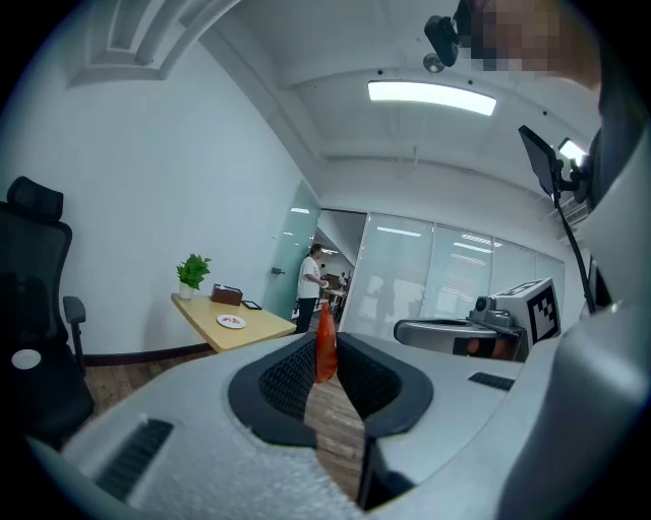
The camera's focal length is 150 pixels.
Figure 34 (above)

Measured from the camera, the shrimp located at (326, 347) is 10 centimetres away.
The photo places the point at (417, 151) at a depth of 199 centimetres.
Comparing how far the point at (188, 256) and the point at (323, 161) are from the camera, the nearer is the point at (188, 256).
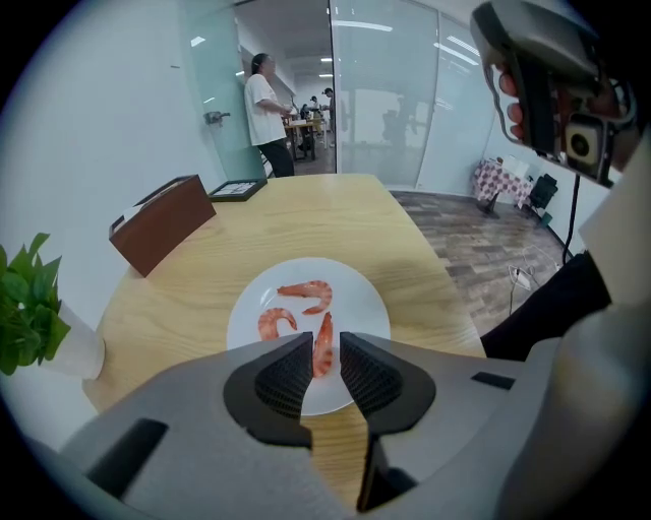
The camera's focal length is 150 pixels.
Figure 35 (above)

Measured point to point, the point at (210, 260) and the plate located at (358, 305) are 22 centimetres apart.
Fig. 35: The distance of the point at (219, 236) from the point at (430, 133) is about 236 centimetres.
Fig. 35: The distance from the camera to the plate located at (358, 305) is 15 centimetres.
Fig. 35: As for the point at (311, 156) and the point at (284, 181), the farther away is the point at (311, 156).
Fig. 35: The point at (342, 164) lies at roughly 168 centimetres from the camera.
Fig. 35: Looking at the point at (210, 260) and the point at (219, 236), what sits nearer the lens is the point at (210, 260).
